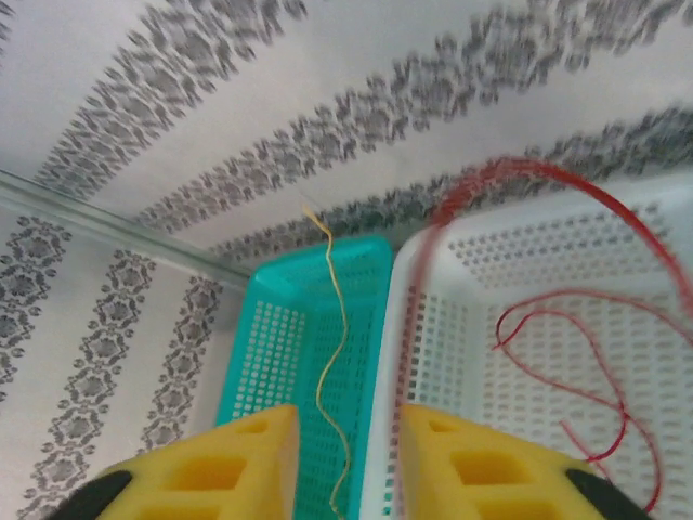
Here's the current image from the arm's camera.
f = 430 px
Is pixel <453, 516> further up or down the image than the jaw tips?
Down.
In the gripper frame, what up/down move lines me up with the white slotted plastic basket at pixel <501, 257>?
88mm down.
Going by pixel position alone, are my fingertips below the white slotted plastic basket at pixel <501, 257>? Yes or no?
Yes.
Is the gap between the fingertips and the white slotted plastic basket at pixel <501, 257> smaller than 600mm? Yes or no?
Yes.
